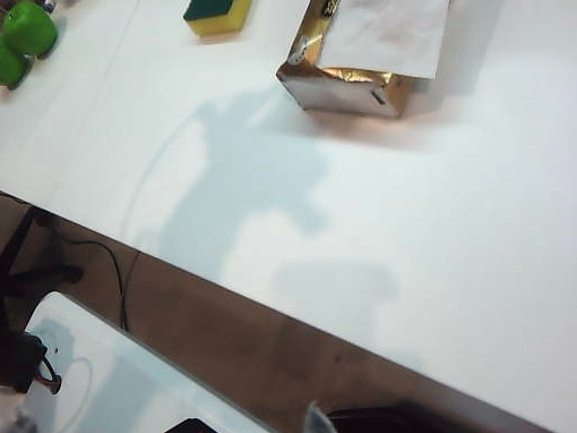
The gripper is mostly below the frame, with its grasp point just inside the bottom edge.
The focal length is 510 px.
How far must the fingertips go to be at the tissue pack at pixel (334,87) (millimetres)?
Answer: 356
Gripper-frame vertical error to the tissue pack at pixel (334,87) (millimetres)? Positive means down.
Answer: 45
